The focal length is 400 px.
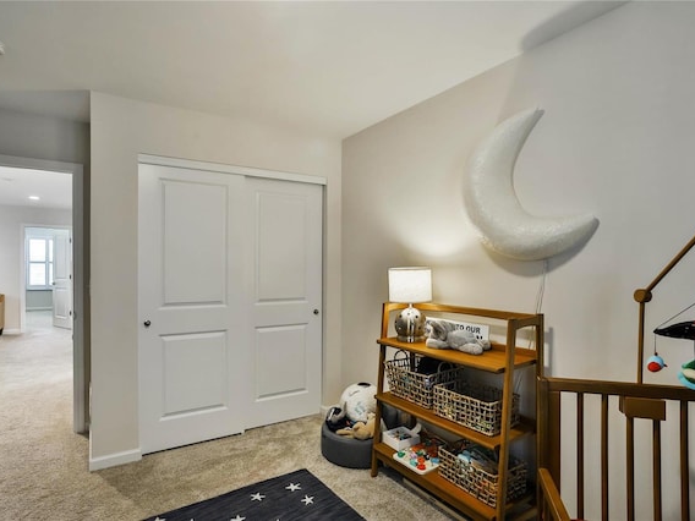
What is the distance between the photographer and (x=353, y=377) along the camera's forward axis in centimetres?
330

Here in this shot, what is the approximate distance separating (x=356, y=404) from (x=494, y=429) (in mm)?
1119

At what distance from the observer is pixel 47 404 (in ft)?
11.8

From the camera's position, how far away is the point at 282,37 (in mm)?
1911

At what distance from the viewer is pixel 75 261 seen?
9.81 ft

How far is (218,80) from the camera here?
2.34 metres

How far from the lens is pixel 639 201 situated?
1664mm

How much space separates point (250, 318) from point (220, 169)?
115 centimetres

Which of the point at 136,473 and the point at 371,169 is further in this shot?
the point at 371,169

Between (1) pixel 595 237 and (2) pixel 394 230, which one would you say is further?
(2) pixel 394 230

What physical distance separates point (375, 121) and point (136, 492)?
287cm

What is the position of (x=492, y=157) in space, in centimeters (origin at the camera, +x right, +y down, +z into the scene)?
(74, -53, 205)

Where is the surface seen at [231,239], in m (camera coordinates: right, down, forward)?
(-0.87, -0.16, 2.99)

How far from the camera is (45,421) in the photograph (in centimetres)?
320

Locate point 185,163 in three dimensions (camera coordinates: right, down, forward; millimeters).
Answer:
(-1147, -687, 2792)

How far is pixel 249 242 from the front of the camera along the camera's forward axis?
3083mm

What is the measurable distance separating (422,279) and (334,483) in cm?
131

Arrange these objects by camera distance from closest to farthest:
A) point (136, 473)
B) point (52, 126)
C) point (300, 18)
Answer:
point (300, 18) < point (136, 473) < point (52, 126)

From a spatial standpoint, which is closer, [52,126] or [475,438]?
[475,438]

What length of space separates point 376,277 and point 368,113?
1208mm

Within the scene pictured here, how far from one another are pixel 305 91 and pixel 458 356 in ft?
5.95

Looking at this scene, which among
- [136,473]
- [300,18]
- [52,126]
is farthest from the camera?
[52,126]

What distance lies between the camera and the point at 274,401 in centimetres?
322
